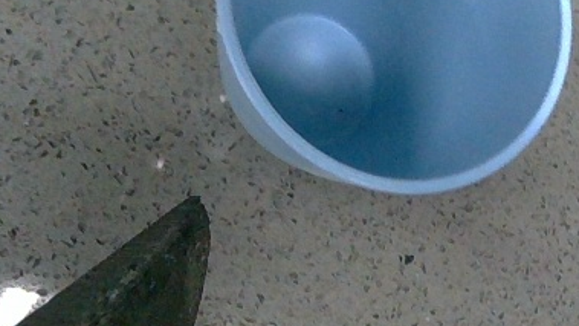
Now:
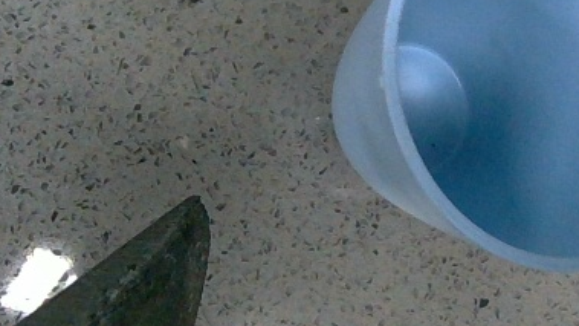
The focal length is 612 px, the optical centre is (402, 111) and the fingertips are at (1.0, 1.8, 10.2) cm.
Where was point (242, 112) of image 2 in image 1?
[143, 97]
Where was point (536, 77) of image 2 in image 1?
[421, 26]
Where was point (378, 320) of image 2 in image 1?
[303, 287]
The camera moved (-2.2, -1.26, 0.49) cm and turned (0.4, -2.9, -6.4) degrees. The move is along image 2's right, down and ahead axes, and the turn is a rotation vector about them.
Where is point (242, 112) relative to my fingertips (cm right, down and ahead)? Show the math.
Match in image 1: (143, 97)
Lens distortion: small
Without the rotation = (143, 97) rotated by (-0.4, 2.9, 6.4) degrees = (182, 75)
Shift in x = 182 - 242 = -60 px
Pixels from centre = 182 - 402 = -220 px
Depth = (focal length × move right - pixels from centre × move ahead) / shift = (612 × (-2.2) - (-220) × 0.49) / (-60) = (-1346.4 - (-107.8)) / (-60) = -1238.6 / (-60) = 20.6 cm
Right of the camera = (x - centre x) × depth / focal length = (242 - 402) × 20.6 / 612 = -5.4 cm
Down from the camera = (y - centre y) × depth / focal length = (112 - 111) × 20.6 / 612 = 0.0 cm
Offset = (right, down, depth) - fingertips = (-5.4, 0.0, 20.6) - (1.0, 1.8, 10.2) = (-6.4, -1.8, 10.4) cm
Between the fingers? no
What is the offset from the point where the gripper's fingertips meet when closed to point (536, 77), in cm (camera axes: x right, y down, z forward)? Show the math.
Match in image 1: (421, 26)
Lens distortion: small
Without the rotation = (421, 26) rotated by (-0.4, 2.9, 6.4) degrees = (461, 34)
Shift in x = 461 - 536 = -75 px
Pixels from centre = 461 - 402 = 59 px
Depth = (focal length × move right - pixels from centre × move ahead) / shift = (612 × (-2.2) - 59 × 0.49) / (-75) = (-1346.4 - 28.91) / (-75) = -1375.31 / (-75) = 18.3 cm
Right of the camera = (x - centre x) × depth / focal length = (536 - 402) × 18.3 / 612 = 4.0 cm
Down from the camera = (y - centre y) × depth / focal length = (77 - 111) × 18.3 / 612 = -1.0 cm
Offset = (right, down, depth) - fingertips = (4.0, -1.0, 18.3) - (1.0, 1.8, 10.2) = (3.0, -2.8, 8.1) cm
Between the fingers? no
